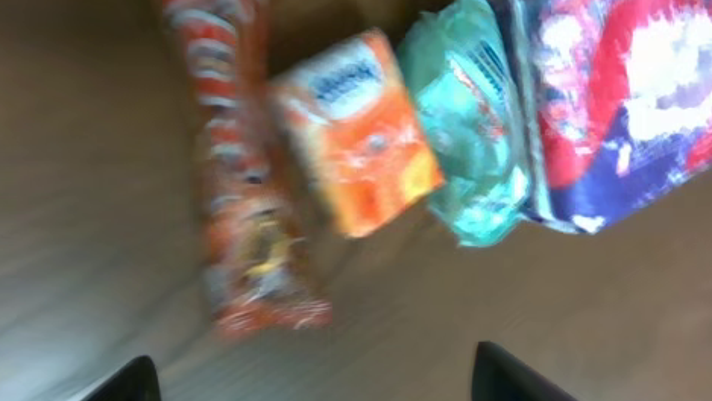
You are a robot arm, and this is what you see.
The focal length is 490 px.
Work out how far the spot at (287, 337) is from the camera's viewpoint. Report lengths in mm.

about 235 millimeters

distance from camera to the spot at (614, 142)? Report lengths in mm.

about 240 millimeters

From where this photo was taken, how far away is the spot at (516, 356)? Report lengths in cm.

about 31.6 centimeters

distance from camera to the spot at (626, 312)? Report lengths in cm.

about 36.6 centimeters

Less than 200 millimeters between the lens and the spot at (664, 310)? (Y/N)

N

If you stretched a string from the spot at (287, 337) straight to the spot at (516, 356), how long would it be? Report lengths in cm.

about 15.9 centimeters

